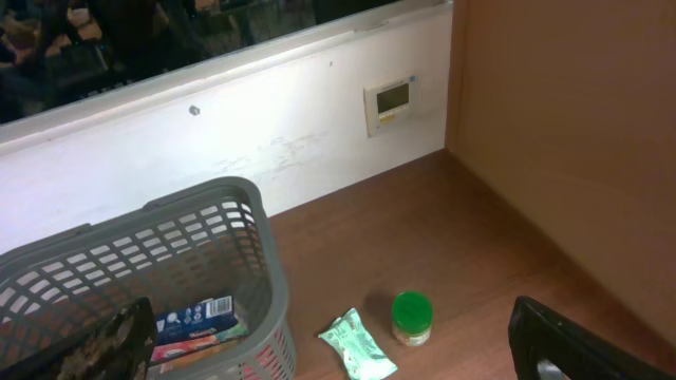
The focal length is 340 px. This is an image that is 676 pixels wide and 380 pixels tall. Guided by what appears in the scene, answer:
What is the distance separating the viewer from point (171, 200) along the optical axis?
54.4cm

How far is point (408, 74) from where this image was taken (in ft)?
2.484

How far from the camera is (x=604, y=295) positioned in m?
0.610

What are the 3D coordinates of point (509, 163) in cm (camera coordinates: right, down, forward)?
(38.0, -5.6, 74.3)

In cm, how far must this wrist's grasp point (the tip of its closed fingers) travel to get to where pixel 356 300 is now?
60.6

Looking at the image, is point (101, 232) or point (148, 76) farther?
point (148, 76)

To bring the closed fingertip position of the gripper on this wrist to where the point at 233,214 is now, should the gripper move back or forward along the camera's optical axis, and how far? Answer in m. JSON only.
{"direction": "forward", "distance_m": 0.517}

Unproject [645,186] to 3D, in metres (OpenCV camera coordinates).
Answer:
(0.452, -0.004, 0.493)

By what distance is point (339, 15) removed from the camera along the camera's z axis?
0.675 meters

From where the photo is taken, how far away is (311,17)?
0.658 metres

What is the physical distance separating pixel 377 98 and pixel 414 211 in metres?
0.275

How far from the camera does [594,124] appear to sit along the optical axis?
53.4 cm

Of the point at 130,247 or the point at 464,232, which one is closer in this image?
the point at 130,247

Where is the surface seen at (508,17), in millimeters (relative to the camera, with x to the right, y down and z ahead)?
(315, -311, 616)

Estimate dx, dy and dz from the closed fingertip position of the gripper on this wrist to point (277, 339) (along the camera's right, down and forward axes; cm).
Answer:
(-6.6, 13.8, 29.6)

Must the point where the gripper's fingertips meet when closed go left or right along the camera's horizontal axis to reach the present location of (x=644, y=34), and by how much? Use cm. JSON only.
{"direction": "right", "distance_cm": 39.4}

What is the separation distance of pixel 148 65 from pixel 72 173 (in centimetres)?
24.2

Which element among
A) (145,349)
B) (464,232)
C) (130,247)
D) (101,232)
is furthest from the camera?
(464,232)

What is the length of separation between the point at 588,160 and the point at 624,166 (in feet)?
0.179

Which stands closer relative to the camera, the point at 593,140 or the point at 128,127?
the point at 593,140

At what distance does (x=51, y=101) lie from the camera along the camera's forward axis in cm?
58.5

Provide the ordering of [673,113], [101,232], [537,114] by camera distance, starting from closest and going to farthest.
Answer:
[673,113], [101,232], [537,114]

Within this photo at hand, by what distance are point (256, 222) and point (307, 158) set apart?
0.340 meters

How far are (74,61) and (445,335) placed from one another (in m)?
0.788

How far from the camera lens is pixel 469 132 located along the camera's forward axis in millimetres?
838

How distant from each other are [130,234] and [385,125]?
568 mm

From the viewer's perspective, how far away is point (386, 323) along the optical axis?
2.068 feet
